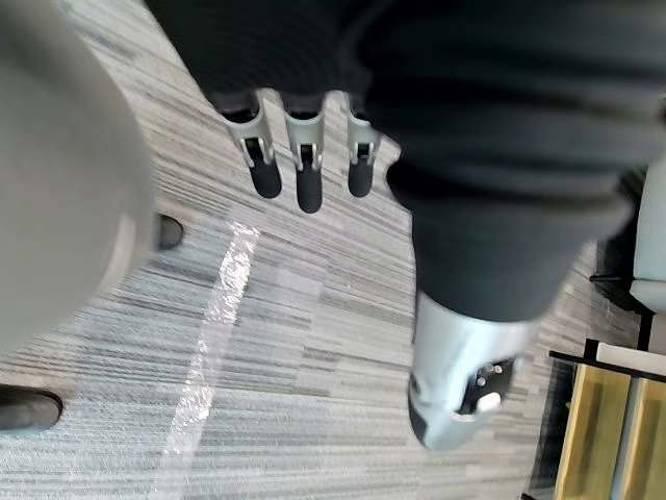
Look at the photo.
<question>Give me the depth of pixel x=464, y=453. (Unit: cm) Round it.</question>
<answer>Approx. 96 cm</answer>
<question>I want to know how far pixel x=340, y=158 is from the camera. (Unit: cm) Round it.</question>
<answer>Approx. 71 cm</answer>
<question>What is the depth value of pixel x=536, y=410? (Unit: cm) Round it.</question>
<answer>Approx. 119 cm</answer>
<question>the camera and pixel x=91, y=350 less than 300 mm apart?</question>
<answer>No</answer>
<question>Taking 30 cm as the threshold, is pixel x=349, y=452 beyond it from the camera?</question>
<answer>Yes</answer>
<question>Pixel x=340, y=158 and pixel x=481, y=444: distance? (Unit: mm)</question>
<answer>Approx. 978 mm</answer>
